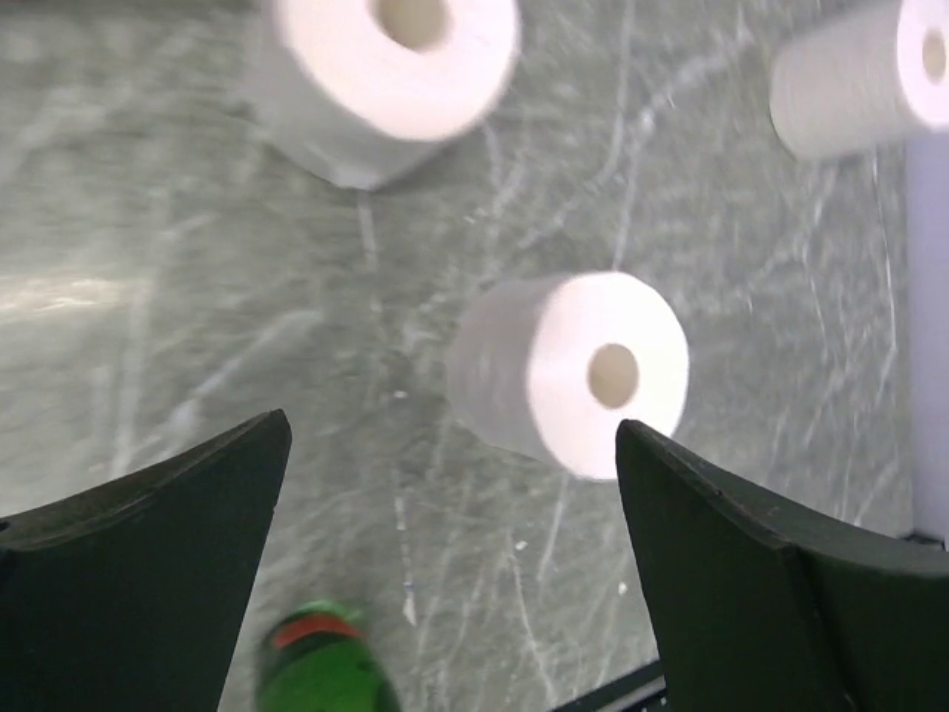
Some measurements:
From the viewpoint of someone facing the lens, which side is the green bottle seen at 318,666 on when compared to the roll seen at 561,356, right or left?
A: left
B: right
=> B
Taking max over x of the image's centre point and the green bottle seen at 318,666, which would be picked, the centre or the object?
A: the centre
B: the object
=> A
